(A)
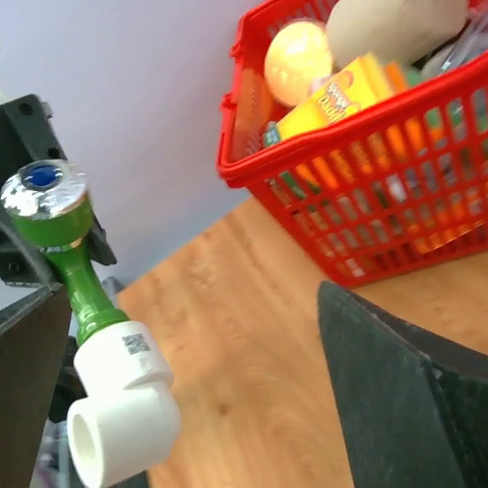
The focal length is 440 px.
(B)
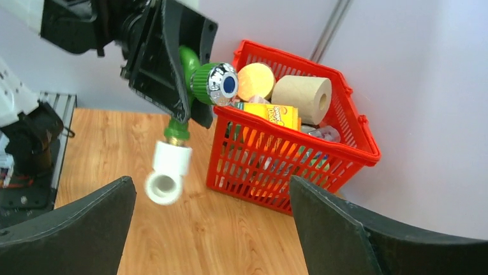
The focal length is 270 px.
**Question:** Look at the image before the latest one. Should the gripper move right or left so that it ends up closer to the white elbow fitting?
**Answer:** left

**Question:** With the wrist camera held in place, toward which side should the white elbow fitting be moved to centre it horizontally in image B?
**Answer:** right

